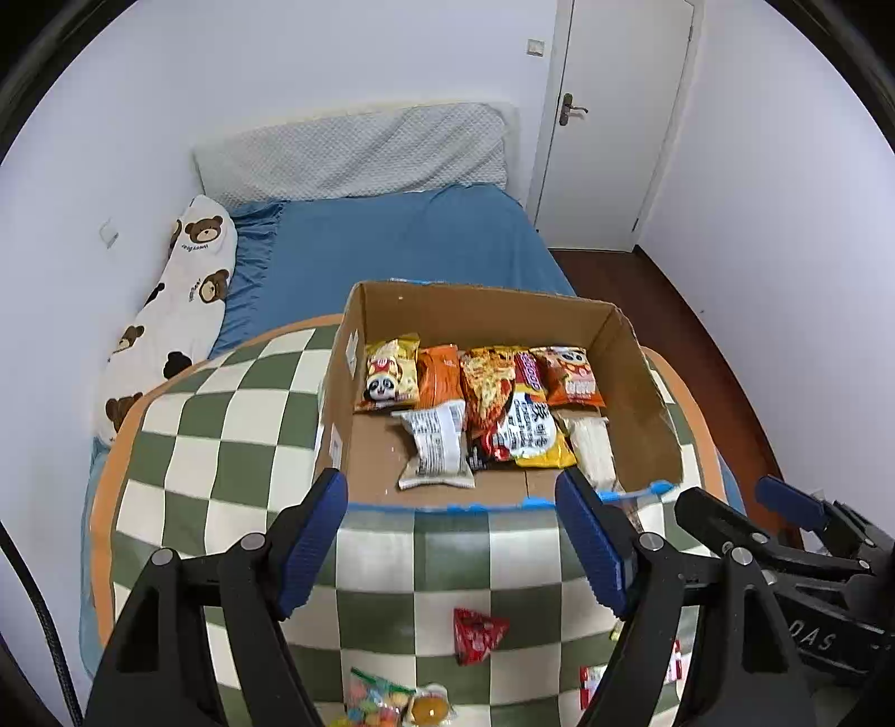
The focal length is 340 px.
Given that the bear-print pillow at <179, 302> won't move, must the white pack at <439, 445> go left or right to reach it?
left
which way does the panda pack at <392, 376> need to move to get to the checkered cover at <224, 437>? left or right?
left
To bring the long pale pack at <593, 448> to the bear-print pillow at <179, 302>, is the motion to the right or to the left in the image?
left
